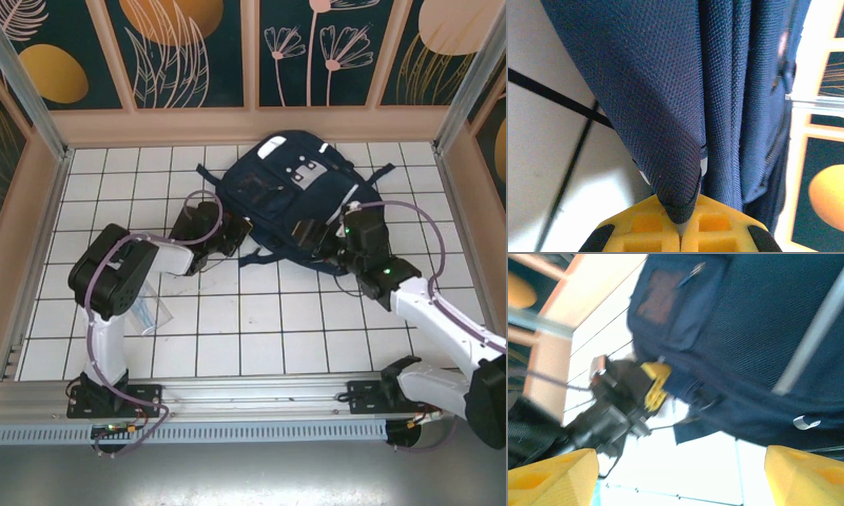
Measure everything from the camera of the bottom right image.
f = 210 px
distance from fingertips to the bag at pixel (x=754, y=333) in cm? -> About 14.4 centimetres.
